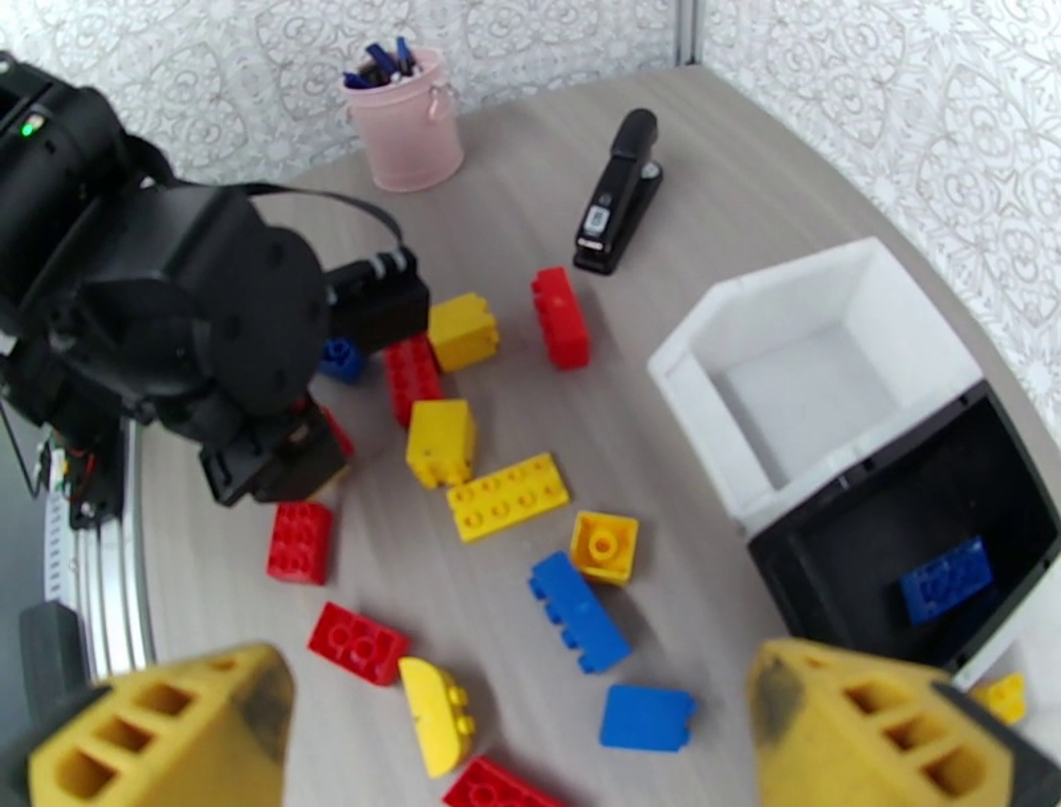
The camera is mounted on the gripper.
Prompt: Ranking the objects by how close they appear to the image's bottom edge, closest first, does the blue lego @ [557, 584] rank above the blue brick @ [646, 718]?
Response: No

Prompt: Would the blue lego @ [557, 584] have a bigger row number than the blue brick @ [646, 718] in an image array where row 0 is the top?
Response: No

